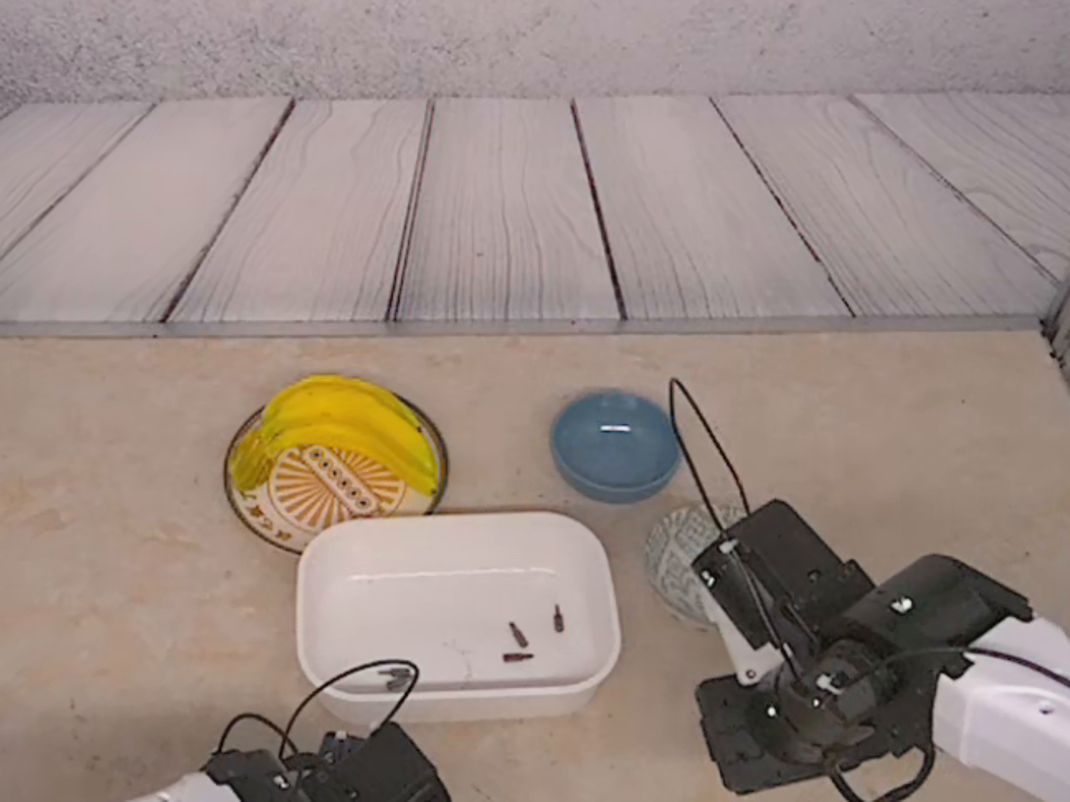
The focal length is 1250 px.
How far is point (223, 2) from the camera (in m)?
1.010
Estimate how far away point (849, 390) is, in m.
1.185
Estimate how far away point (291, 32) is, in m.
1.031
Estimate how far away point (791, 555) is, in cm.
65.2
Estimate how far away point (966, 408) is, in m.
1.172
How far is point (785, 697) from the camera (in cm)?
67.7
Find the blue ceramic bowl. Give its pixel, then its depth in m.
(615, 449), 1.113 m
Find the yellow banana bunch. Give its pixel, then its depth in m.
(321, 410), 1.093 m
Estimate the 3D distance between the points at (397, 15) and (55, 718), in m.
0.626
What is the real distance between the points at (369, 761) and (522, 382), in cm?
55.6
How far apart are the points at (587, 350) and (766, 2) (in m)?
0.362
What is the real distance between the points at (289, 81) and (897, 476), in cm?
63.9
